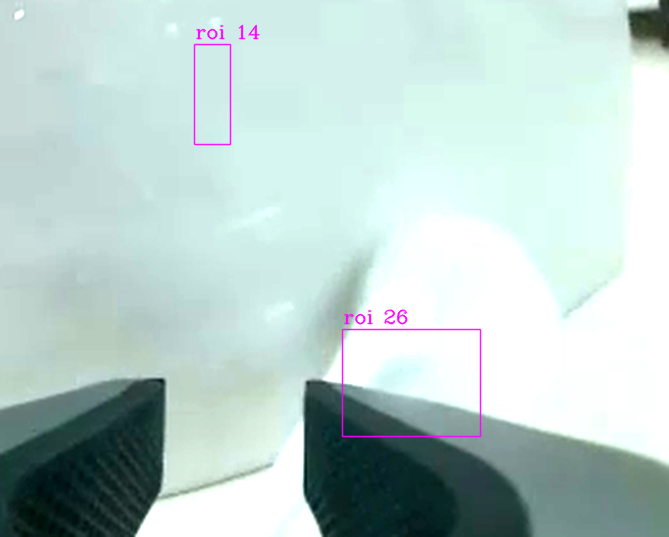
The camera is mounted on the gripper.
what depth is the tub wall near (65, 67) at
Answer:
12.6 cm
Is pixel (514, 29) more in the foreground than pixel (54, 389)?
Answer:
no
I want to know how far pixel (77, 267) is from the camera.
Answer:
16.6 cm
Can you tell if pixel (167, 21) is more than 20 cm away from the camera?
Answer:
no
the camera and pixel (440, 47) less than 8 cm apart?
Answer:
no
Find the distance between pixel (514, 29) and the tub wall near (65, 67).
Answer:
27.2 cm
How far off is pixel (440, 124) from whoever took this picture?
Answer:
22.4 cm
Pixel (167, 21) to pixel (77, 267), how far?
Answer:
12.9 cm
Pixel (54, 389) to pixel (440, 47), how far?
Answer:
30.3 cm
